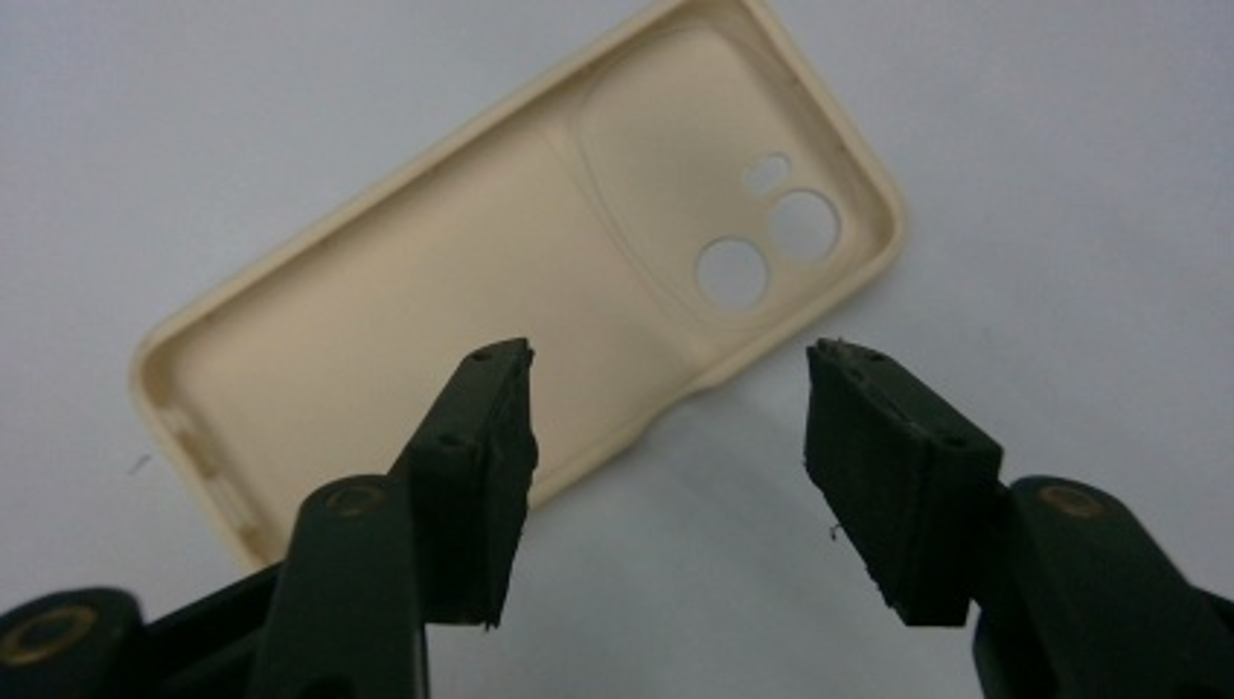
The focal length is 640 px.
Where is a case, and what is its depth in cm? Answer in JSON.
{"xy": [641, 222], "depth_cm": 15.2}
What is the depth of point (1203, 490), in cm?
15.3
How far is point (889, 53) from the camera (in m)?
0.156
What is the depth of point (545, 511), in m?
0.150
